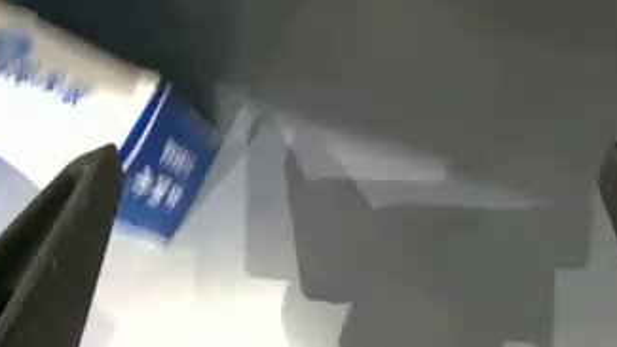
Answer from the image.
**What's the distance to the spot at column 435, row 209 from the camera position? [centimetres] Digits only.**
20.6

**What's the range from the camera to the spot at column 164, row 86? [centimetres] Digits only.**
16.7

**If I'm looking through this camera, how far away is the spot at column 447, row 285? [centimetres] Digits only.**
20.1

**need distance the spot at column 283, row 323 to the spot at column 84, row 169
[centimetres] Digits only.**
11.3

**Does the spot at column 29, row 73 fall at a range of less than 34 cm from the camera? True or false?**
true

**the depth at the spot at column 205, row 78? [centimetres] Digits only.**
22.5

